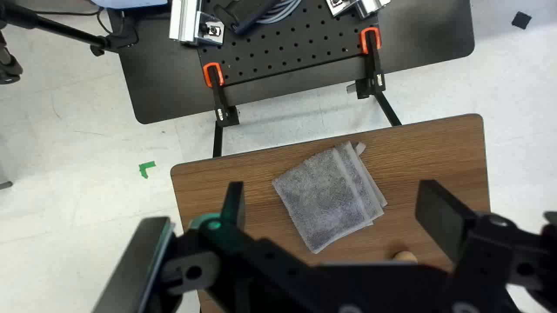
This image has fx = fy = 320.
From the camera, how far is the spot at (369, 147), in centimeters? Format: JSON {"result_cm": 63.2}
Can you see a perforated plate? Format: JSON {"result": true}
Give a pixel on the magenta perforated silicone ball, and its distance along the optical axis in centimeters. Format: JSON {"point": null, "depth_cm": null}
